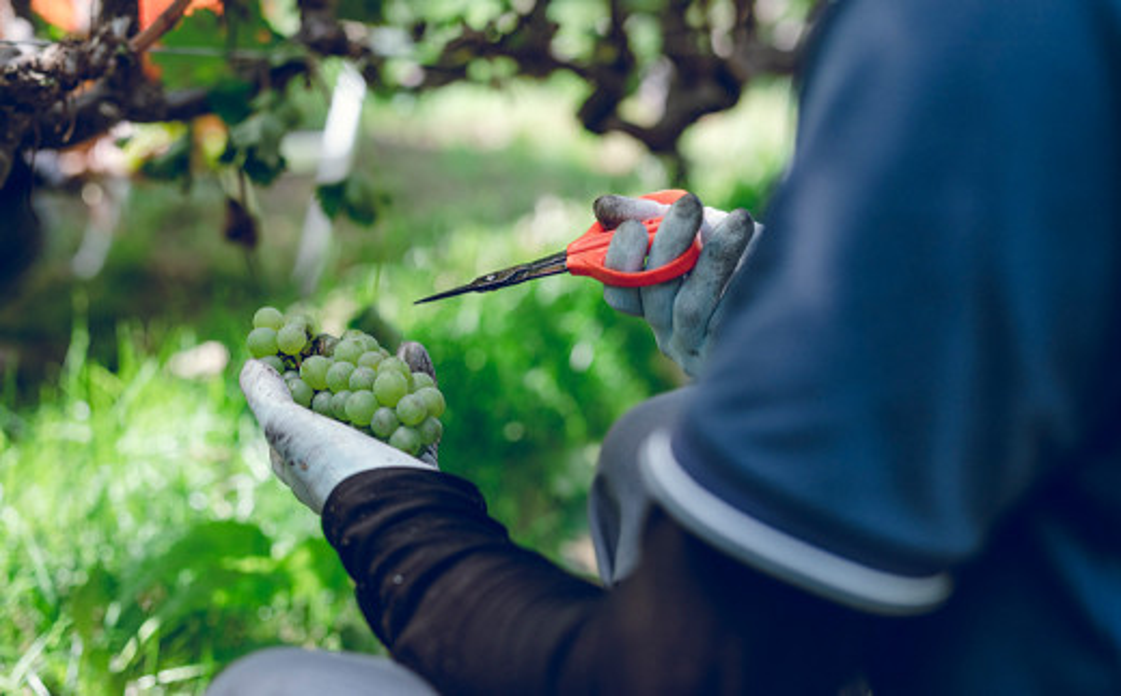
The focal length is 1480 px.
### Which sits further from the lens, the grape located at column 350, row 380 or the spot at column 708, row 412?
The grape located at column 350, row 380

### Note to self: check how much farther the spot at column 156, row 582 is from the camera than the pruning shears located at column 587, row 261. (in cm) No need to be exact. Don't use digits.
Twenty-eight centimetres

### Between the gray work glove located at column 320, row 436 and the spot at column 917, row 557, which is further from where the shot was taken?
The gray work glove located at column 320, row 436

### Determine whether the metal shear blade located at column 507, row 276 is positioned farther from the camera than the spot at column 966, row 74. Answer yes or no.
Yes

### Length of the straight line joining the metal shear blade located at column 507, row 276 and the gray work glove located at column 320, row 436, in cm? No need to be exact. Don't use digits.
Seventeen centimetres

